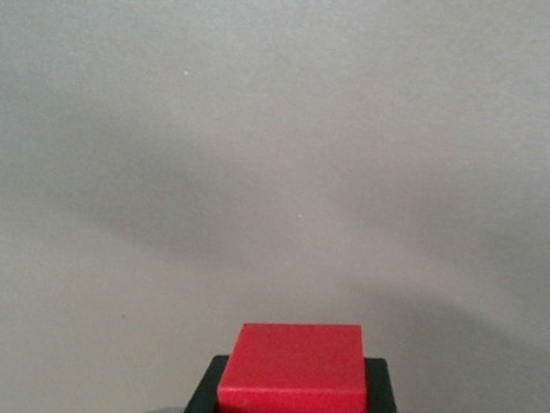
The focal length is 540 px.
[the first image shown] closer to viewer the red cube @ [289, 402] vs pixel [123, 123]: red cube @ [289, 402]
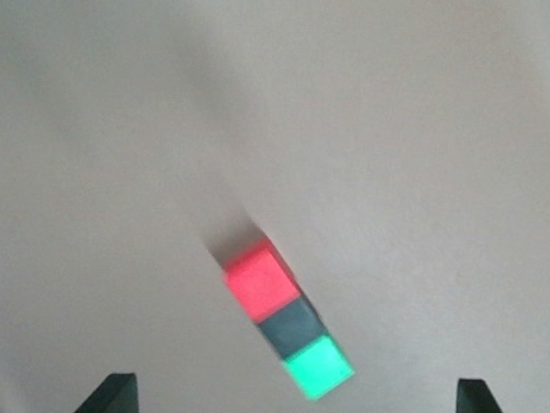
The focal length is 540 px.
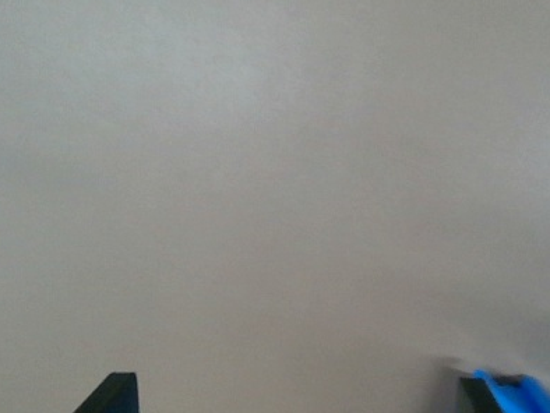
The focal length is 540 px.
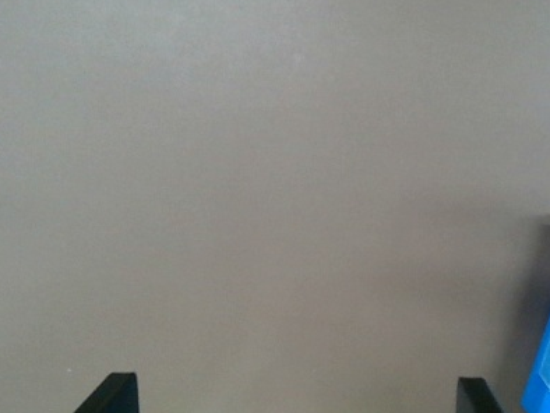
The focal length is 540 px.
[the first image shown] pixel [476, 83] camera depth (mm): 220
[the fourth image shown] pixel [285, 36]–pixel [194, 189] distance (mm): 211
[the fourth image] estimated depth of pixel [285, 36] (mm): 622
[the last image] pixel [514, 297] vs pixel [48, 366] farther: pixel [48, 366]
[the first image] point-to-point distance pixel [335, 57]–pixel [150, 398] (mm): 198
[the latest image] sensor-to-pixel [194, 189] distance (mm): 674
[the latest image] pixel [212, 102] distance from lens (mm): 650
